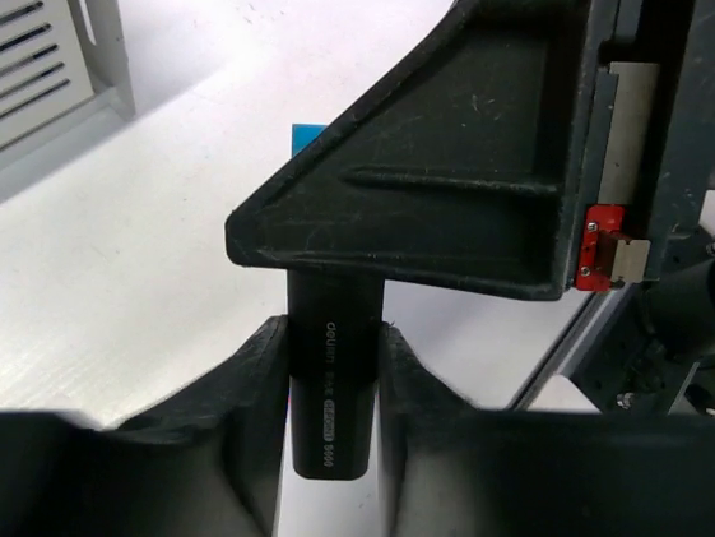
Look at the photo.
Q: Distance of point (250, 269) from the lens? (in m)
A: 0.310 metres.
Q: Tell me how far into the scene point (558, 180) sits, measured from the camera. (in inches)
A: 4.1 inches.
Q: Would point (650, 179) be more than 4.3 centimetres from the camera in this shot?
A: Yes.
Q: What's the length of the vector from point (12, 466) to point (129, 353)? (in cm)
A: 26.4 centimetres.
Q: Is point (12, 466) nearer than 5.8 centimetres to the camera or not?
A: Yes.
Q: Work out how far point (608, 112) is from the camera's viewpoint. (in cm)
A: 9.8 centimetres.
